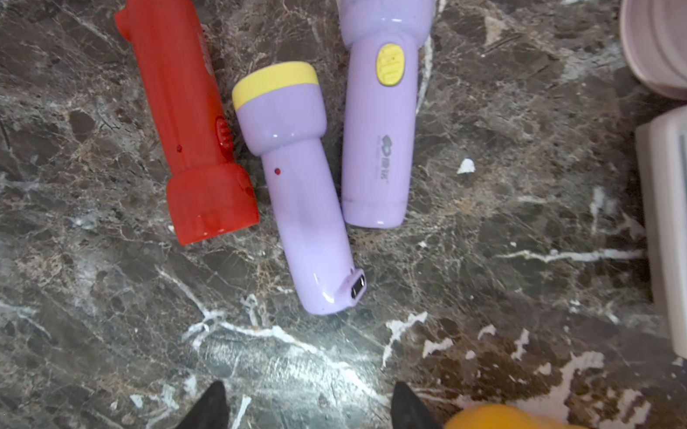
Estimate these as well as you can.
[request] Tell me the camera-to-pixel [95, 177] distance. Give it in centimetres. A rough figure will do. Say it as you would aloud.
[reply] Seventeen centimetres.
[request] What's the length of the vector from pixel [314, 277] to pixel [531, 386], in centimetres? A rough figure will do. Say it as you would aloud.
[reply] Seventeen centimetres.
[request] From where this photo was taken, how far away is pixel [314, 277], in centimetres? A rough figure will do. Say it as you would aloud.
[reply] Fifteen centimetres.
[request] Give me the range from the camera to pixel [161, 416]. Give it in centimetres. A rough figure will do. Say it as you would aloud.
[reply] Eighteen centimetres.
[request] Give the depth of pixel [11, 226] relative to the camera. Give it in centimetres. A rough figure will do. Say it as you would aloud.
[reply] Sixteen centimetres.
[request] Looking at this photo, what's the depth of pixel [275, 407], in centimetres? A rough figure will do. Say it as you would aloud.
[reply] Nineteen centimetres.
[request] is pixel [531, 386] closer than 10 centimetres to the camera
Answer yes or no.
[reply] No.
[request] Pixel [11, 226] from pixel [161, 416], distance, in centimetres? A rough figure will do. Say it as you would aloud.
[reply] Fifteen centimetres.
